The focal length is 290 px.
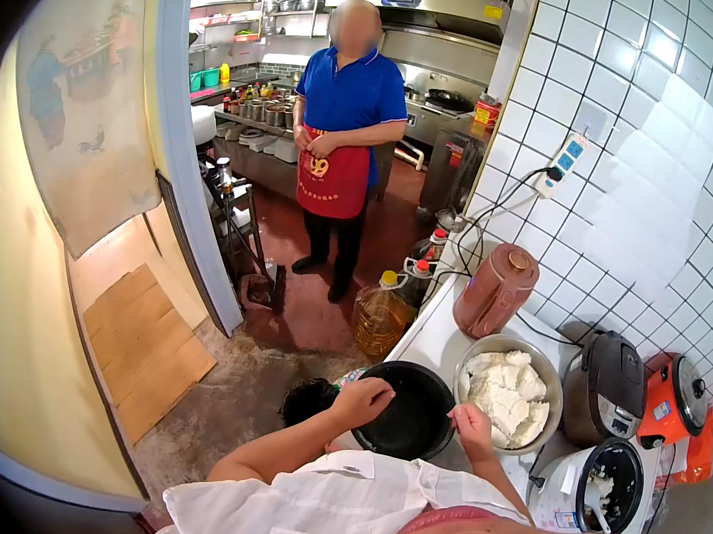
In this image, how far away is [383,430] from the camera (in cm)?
53.3

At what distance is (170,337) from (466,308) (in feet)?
5.796

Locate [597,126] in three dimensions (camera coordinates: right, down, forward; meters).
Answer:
(0.541, -0.335, 0.431)

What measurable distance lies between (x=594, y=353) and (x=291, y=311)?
149.8 centimetres

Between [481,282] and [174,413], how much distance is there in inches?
63.58

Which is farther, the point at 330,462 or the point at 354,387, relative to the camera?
the point at 354,387

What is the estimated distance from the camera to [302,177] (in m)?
1.289

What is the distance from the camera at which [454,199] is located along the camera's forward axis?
1980 millimetres

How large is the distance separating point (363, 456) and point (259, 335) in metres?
1.336

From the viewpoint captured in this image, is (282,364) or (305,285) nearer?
(282,364)

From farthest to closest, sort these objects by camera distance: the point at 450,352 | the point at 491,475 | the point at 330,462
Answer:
the point at 450,352
the point at 491,475
the point at 330,462

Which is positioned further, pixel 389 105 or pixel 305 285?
pixel 305 285

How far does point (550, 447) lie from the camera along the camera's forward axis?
0.489 metres

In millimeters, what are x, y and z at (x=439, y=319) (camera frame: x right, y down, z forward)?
(219, 141, 740)

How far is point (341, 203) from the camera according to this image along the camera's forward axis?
4.366 feet

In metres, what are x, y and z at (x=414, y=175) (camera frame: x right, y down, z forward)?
(0.548, -0.885, 2.651)

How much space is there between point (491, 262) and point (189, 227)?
105.2 cm

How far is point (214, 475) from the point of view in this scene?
295mm

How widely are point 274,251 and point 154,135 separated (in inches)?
48.95

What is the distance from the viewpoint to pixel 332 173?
122.4 cm

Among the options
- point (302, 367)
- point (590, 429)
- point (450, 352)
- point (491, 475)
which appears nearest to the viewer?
point (491, 475)

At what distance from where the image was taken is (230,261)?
150.9cm

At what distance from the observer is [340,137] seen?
3.467ft
